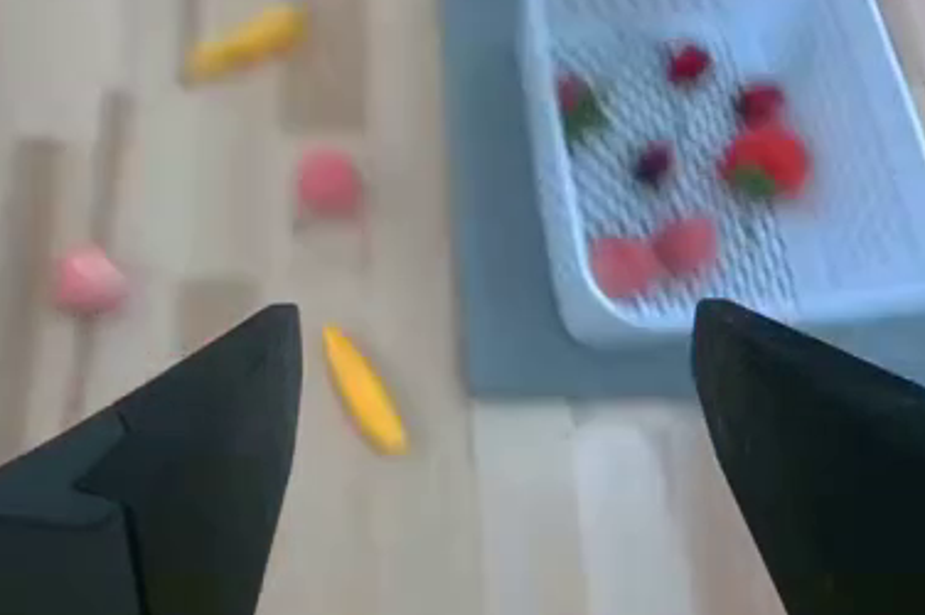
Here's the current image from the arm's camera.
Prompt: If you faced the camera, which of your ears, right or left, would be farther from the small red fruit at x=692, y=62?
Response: right

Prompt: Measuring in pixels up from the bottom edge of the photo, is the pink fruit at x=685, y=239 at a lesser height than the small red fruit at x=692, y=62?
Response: yes

